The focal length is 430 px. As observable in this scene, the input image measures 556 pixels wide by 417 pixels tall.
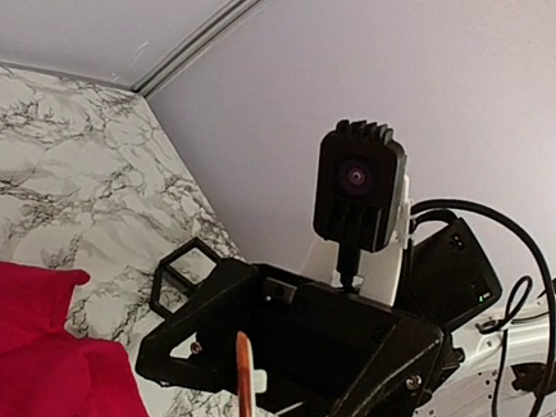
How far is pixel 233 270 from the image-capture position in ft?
0.67

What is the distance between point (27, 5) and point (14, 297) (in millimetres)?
385

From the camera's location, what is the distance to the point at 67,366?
294mm

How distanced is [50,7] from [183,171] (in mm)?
387

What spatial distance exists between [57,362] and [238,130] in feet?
1.98

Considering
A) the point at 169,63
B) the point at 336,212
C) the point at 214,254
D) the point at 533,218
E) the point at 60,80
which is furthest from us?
the point at 169,63

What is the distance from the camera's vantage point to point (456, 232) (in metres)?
0.25

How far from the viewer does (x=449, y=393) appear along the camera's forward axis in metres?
0.49

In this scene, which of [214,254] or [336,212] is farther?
[214,254]

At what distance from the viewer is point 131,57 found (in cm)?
73.4

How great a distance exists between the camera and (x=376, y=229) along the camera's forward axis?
0.19 m

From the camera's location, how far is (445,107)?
70.9 centimetres

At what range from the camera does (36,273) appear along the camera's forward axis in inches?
13.50

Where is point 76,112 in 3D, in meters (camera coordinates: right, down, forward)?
(-0.296, -0.145, 0.582)

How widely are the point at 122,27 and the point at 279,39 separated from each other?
11.70 inches

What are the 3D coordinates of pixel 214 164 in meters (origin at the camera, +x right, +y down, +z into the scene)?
(-0.124, -0.086, 0.841)

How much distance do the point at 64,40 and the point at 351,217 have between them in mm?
578

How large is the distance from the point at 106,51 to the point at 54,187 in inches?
12.82

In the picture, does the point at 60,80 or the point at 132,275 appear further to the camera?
the point at 60,80

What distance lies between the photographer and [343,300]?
19.2cm

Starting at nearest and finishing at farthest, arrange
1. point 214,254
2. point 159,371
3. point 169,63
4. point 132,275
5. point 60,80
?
point 159,371
point 132,275
point 214,254
point 60,80
point 169,63

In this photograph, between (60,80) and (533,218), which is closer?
(60,80)

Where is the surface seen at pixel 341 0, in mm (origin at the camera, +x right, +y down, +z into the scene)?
(123, -388, 745)
